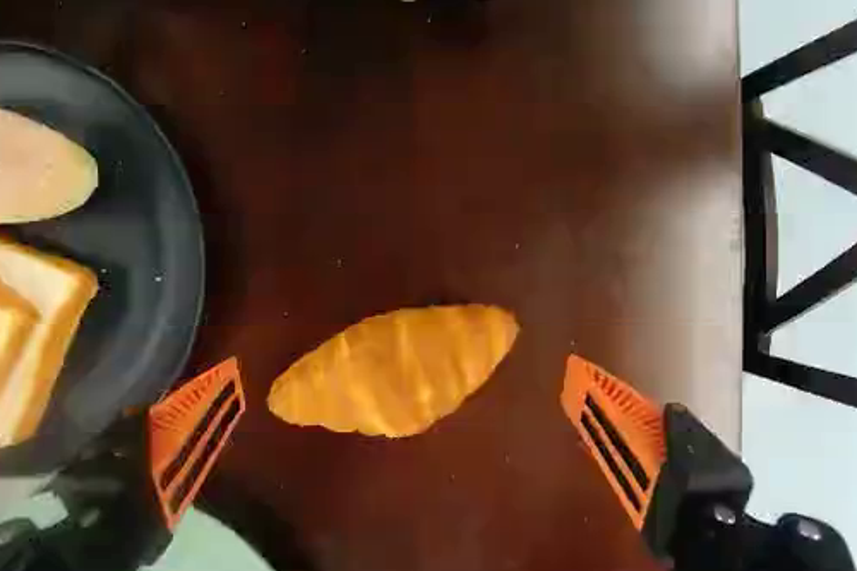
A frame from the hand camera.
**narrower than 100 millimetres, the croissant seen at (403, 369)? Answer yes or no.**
Yes.

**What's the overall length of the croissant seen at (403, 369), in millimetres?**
About 119 millimetres.

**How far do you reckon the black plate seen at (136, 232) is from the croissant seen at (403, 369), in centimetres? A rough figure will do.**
About 18 centimetres.

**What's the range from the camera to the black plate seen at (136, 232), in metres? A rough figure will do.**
About 0.24 metres.

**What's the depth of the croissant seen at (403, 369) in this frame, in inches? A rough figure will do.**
About 8 inches.

